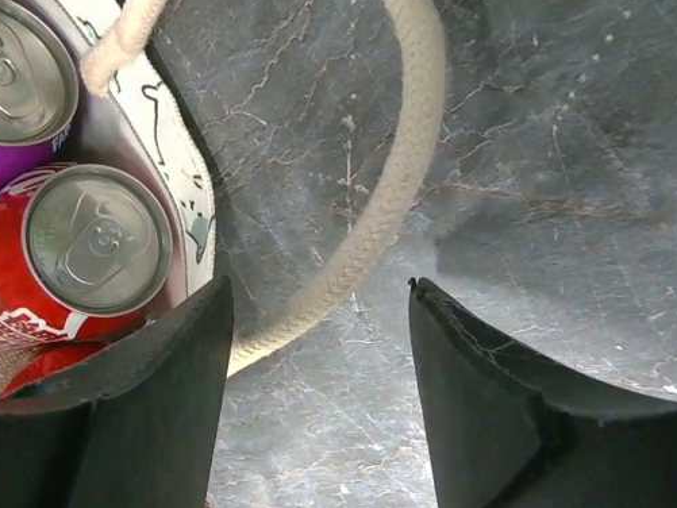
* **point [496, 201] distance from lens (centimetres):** 13.8
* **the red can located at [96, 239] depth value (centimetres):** 17.8
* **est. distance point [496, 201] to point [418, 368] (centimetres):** 4.8
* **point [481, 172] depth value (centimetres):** 13.6
